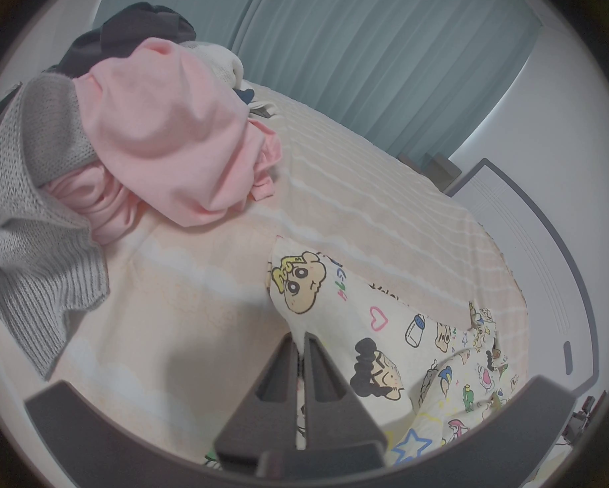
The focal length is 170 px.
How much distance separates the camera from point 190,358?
6.8 cm

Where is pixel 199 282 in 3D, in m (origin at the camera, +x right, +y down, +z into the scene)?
(-0.064, 0.023, 0.094)

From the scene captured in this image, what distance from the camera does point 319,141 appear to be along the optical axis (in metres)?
0.372

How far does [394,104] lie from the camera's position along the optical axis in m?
0.867

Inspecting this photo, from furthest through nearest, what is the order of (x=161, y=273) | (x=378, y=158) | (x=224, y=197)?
(x=378, y=158), (x=224, y=197), (x=161, y=273)

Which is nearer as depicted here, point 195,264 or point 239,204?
point 195,264

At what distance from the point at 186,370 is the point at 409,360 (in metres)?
0.175

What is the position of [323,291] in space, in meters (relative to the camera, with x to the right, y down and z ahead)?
(0.013, 0.034, 0.119)

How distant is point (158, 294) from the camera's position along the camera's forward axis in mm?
77

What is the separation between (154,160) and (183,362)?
10.9 centimetres

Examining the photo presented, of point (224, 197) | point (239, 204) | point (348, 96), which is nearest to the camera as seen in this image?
point (224, 197)

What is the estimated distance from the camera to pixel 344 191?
10.24 inches

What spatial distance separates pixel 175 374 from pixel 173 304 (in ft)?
0.127

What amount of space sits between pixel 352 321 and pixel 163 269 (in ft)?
0.426

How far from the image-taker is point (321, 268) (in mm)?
130

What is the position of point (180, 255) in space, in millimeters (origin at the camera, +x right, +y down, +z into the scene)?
(-81, 8, 97)

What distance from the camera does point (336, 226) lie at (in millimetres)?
191

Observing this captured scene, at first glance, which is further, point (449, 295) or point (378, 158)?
point (378, 158)

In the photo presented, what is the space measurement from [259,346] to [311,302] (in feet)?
0.148

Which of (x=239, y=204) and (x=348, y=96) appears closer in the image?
(x=239, y=204)

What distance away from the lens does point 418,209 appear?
436 millimetres

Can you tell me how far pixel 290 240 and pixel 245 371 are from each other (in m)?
0.100

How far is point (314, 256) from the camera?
0.137 m
